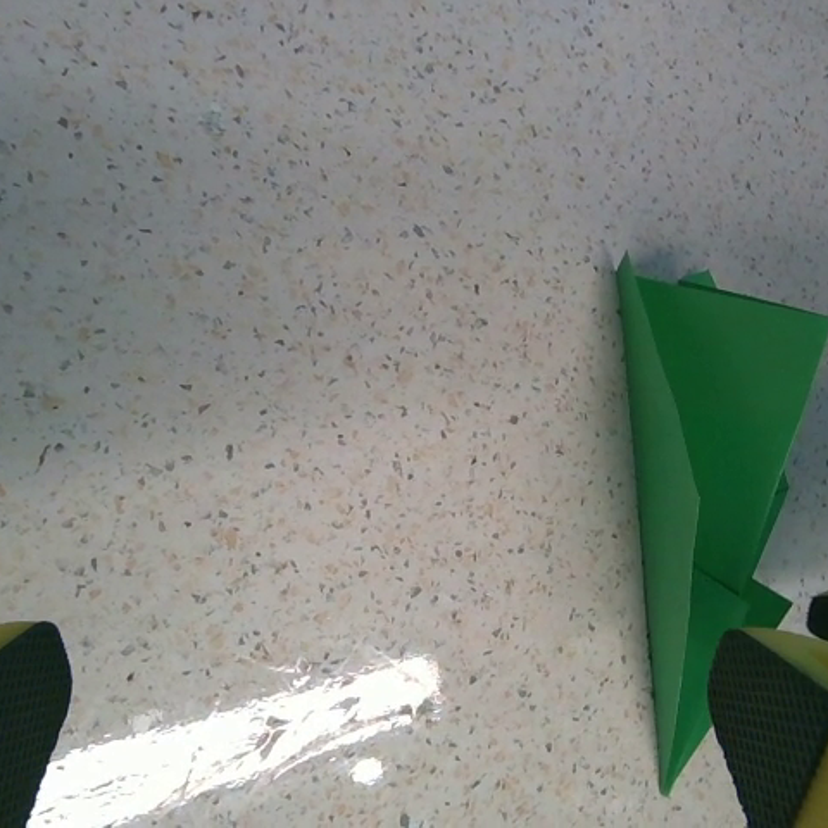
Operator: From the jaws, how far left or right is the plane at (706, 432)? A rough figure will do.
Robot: Right by 0.13 metres
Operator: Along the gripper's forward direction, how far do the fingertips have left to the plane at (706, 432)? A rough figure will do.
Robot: 0.17 metres
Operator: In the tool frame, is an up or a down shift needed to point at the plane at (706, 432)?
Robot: Down
